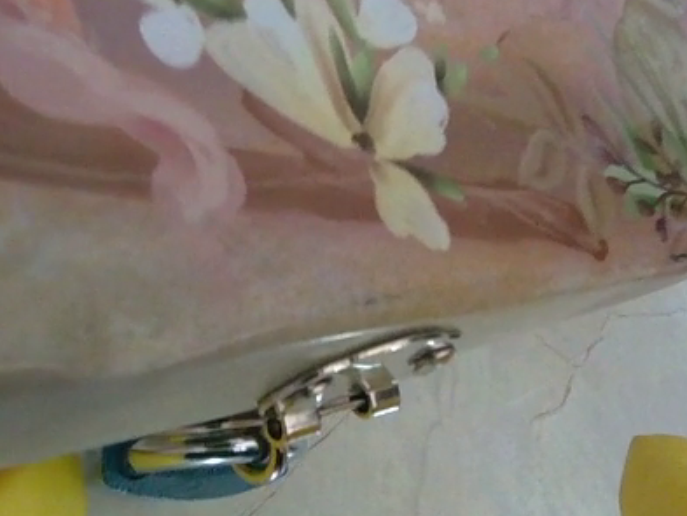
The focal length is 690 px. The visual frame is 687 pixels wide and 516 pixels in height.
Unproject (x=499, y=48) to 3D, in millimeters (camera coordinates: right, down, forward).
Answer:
(20, -27, 85)

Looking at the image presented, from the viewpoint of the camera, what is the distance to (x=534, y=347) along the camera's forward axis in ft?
0.685

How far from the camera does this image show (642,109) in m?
0.106

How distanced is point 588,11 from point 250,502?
107 millimetres

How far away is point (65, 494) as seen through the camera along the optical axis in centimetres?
9.1

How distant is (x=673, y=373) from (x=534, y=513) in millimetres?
107

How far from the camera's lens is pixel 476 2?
0.281ft

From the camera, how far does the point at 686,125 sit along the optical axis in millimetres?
115

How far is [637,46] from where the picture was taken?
11.4cm

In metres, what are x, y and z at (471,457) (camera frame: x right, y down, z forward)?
(0.032, 0.050, 0.176)

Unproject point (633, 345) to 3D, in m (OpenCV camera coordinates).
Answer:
(0.104, 0.031, 0.246)

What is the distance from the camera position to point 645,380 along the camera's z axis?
24.3 centimetres

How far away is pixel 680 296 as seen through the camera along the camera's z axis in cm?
28.4

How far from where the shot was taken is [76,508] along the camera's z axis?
0.311ft

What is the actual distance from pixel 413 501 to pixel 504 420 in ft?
0.136
